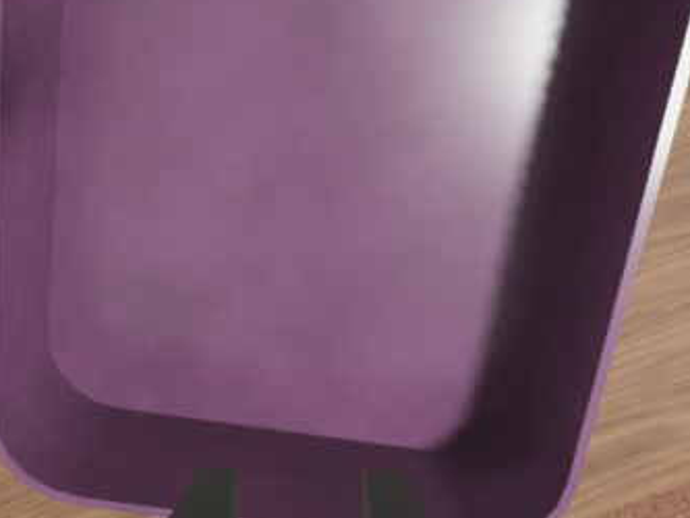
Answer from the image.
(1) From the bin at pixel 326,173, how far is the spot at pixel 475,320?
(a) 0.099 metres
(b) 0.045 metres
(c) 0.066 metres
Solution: (a) 0.099 metres
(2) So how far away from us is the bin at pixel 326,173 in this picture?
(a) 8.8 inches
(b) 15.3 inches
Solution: (b) 15.3 inches
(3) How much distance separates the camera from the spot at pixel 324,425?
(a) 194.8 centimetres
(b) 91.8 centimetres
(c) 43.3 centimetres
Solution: (c) 43.3 centimetres
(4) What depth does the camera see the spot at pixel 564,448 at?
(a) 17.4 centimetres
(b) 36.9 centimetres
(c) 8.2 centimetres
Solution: (b) 36.9 centimetres
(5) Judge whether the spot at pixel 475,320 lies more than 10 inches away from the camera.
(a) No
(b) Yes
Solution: (b) Yes
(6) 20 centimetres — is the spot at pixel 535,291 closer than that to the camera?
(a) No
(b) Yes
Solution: (a) No
